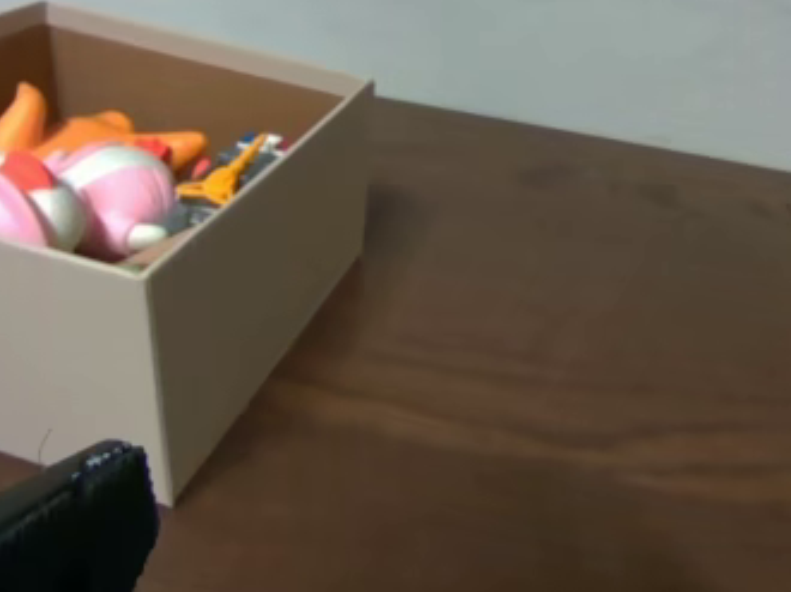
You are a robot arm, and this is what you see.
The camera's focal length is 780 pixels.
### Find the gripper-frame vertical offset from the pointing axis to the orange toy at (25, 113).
Down by 2.4 cm.

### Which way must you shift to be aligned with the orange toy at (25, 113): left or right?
Left.

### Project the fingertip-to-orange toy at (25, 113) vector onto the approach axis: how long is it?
25.8 cm.

